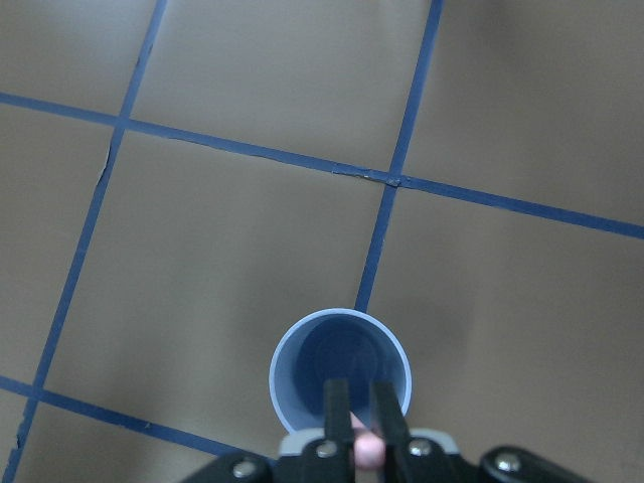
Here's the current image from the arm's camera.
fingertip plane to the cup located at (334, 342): 19.9 cm
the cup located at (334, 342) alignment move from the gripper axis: left 0.4 cm, down 4.3 cm
